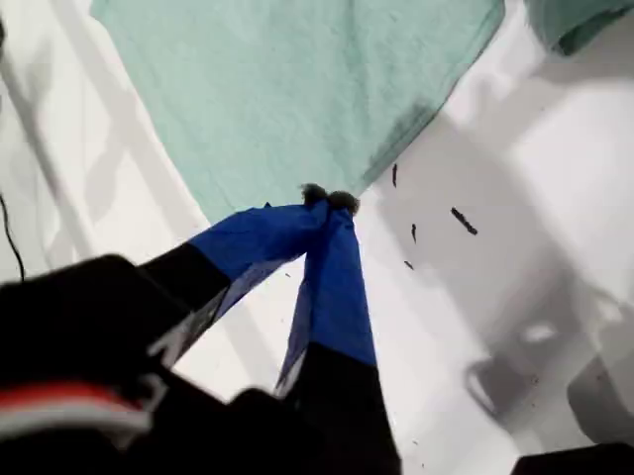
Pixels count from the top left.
Prompt: Which one is more distant from the lens: the point at 601,58 or the tshirt near 278,89? Reply in plain English.
Response: I'd go with the tshirt near 278,89.

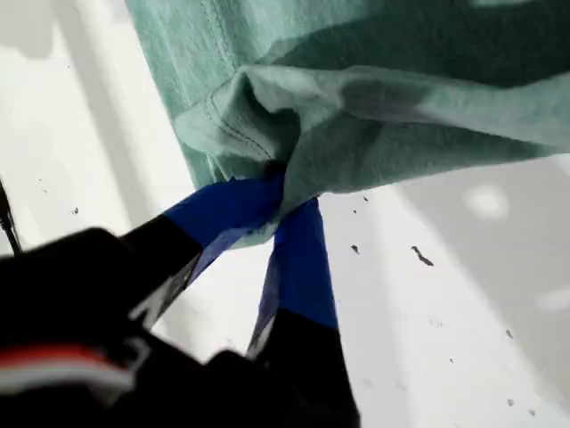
Prompt: Which one is more distant from the lens: the point at 405,280 or the point at 36,77? Reply in plain English.
Response: I'd go with the point at 36,77.

